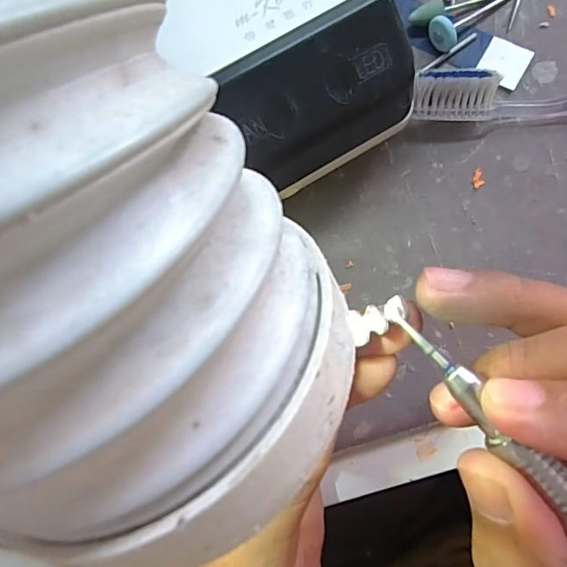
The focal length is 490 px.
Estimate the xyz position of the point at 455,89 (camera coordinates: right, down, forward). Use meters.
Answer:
(0.067, -0.076, 0.180)

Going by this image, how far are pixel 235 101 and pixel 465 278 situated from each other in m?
0.084

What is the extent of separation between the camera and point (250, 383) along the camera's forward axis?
2.53 inches

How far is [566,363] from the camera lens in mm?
103

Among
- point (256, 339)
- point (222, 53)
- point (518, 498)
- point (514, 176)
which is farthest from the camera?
point (514, 176)

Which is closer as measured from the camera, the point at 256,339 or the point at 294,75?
the point at 256,339

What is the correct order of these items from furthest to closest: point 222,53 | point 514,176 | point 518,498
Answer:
point 514,176, point 222,53, point 518,498

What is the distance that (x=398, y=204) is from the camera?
0.647 feet

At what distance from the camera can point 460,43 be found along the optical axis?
0.200 meters

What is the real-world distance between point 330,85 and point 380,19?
25 millimetres

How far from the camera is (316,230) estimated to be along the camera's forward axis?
20.0 centimetres

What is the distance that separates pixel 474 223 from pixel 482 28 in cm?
9.0

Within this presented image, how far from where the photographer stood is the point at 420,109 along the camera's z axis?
0.611ft

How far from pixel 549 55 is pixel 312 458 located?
0.206m

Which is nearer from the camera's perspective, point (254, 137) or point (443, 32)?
point (254, 137)

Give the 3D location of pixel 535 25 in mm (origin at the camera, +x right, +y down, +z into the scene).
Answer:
(111, -114, 197)

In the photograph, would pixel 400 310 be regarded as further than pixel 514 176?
No

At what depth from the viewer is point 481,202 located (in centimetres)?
19.2

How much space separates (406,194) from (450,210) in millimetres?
19

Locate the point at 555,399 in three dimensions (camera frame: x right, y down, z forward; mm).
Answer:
(55, 23, 96)

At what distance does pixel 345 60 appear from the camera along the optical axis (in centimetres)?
14.5

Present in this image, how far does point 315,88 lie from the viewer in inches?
5.81

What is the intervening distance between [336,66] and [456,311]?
0.272 feet
